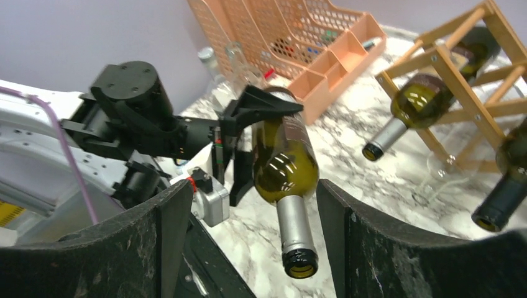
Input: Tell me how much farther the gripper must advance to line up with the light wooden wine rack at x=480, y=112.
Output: 18.9 cm
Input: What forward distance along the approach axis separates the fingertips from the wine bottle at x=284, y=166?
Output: 8.3 cm
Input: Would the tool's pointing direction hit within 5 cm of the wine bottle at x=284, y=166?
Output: no
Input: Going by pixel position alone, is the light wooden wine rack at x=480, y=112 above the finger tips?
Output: yes
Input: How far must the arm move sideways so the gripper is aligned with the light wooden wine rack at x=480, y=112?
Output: right: 29.5 cm
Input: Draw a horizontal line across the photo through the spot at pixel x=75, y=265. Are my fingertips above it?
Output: yes
